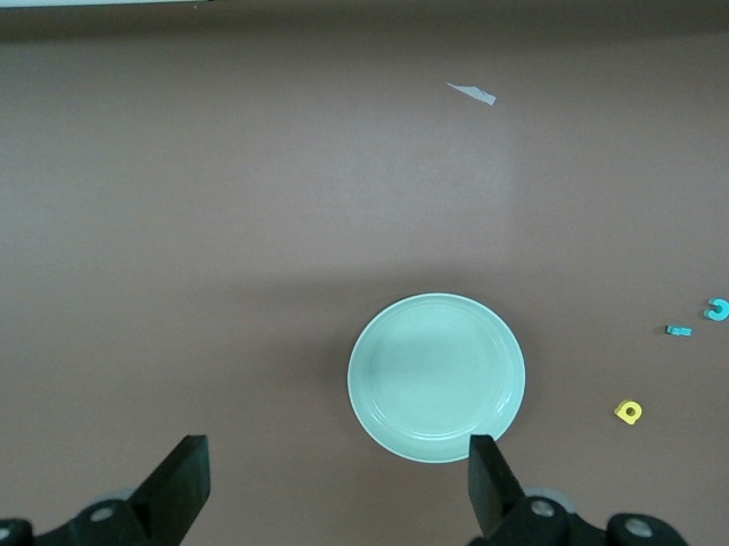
| viewer distance to the spot at 482,527 | 13.0 centimeters. |
| distance from camera to the green plate located at 437,378 | 51.3 centimeters. |
| the spot at 264,138 camera depth | 49.2 centimeters. |
| viewer distance to the spot at 496,31 | 47.1 centimeters. |
| the green plate located at 437,378 / the spot at 209,422 distance | 28.1 centimeters. |
| the spot at 482,527 distance from the spot at 496,31 | 49.3 centimeters. |
